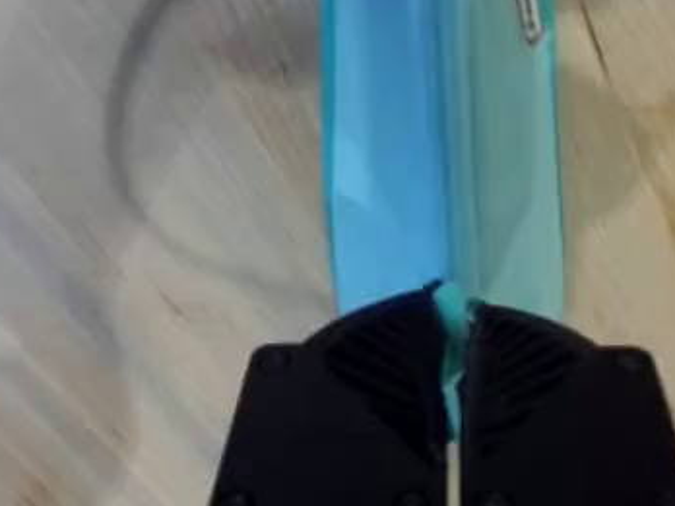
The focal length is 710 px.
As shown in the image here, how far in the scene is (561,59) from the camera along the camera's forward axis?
270 millimetres

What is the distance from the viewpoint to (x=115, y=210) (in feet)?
1.00

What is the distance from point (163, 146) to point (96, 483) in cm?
18.1

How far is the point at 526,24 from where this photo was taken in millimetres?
221

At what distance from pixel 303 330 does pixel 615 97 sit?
170mm

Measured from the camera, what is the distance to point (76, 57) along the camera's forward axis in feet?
0.92

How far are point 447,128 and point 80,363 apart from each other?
0.22 meters

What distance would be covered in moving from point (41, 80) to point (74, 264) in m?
0.08

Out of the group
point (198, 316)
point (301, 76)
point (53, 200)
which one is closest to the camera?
point (301, 76)

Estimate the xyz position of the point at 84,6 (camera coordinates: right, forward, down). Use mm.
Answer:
(-89, 271, -88)

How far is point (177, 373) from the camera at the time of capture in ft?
1.12

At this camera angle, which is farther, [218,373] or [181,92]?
[218,373]

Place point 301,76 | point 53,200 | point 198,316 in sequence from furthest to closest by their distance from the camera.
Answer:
point 198,316 > point 53,200 > point 301,76

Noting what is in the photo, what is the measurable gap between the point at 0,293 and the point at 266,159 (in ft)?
0.42

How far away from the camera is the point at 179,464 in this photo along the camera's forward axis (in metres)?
0.36

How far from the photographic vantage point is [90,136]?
0.29 metres

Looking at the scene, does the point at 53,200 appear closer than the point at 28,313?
Yes

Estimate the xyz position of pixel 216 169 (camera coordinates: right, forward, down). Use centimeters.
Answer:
(-4.8, 29.7, -3.4)

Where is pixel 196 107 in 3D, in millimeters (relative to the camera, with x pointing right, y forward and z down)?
(-53, 286, -56)

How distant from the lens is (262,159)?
0.964 ft

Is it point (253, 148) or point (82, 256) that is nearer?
point (253, 148)

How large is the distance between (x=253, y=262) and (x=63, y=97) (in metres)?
0.10

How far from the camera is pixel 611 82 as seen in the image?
274 mm
